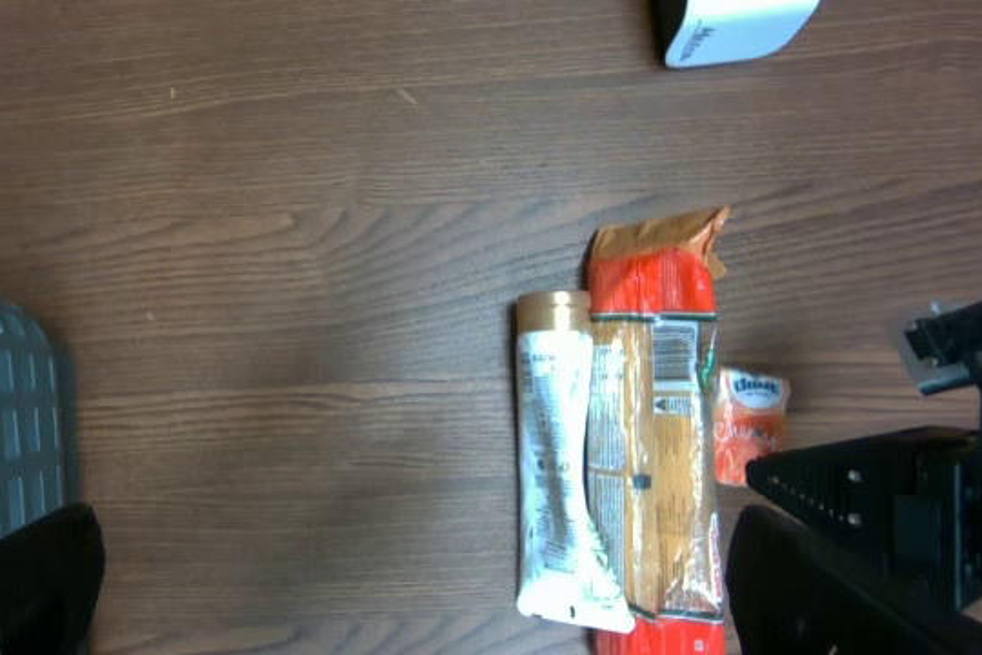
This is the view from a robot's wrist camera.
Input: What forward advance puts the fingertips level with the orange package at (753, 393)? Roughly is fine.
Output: I'd say 10 inches.
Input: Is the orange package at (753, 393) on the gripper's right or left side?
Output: Looks like right.
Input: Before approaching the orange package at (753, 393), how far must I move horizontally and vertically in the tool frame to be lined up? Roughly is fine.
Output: You'd move 9 inches to the right and 5 inches down.
